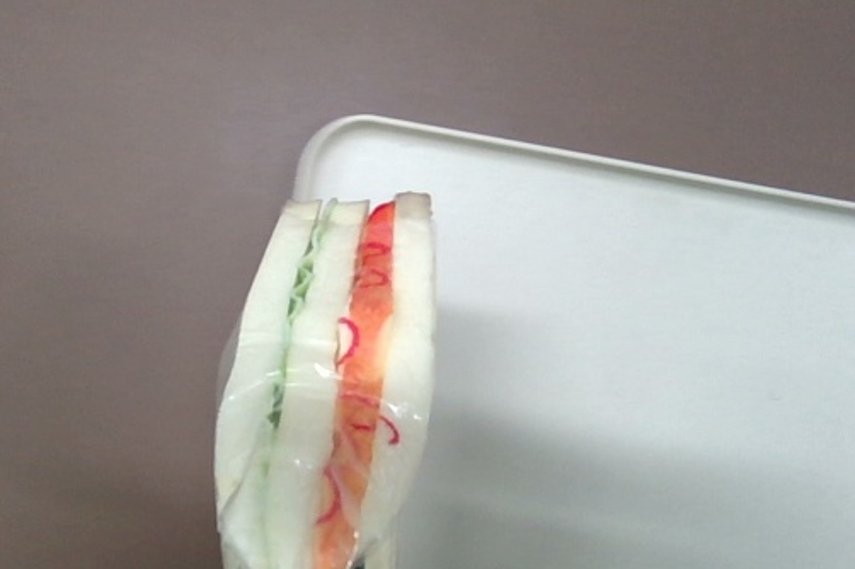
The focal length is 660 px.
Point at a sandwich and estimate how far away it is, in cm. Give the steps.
Pixel: (326, 404)
Edge pixels: (215, 452), (410, 484)
Apparent size = sqrt((410 - 215)**2 + (484 - 452)**2) = 198 px
Physical size ~ 4.5 cm
Depth = focal length * physical size / apparent size = 660 * 4.5 / 198 = 15.0 cm
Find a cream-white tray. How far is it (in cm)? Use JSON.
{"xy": [661, 396], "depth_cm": 36.6}
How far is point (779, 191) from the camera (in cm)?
34.4
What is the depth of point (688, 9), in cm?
34.3
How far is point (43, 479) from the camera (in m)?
0.407
